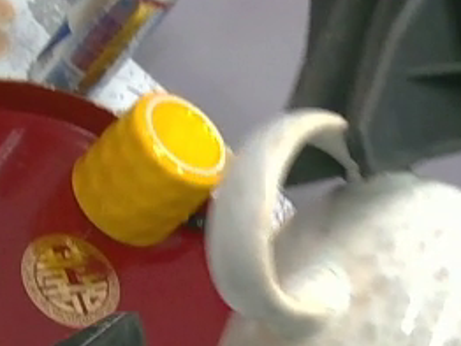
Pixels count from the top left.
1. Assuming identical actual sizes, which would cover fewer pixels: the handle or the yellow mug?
the yellow mug
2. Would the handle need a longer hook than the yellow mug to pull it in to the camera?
no
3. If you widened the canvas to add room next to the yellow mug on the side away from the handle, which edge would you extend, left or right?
left
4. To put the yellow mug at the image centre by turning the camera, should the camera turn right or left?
left
